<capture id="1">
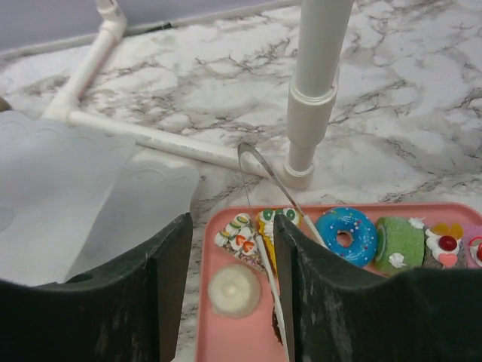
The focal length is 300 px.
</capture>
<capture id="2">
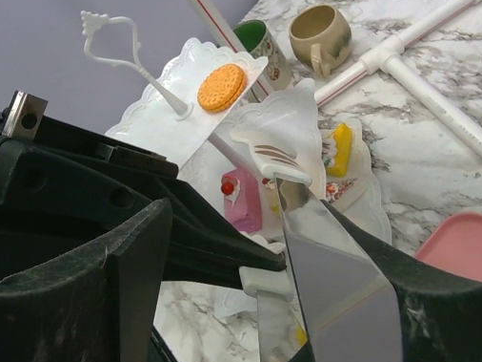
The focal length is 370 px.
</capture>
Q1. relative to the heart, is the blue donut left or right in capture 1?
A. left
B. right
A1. A

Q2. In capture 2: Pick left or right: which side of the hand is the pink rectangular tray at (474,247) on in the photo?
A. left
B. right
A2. B

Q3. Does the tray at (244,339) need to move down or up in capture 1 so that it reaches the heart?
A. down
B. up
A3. B

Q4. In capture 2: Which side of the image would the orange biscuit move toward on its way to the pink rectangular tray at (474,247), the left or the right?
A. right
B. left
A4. A

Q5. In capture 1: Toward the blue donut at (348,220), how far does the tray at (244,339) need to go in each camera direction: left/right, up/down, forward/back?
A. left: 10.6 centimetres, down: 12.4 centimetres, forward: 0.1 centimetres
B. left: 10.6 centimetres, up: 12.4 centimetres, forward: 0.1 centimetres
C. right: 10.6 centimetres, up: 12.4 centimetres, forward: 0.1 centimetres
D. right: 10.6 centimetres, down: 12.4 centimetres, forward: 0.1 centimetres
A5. C

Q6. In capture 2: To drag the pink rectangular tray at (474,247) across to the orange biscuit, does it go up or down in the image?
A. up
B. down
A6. A

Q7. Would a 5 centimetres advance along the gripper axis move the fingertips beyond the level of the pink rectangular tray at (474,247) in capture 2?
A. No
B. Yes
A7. A

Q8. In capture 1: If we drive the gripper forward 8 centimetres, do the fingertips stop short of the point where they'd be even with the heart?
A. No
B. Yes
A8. A

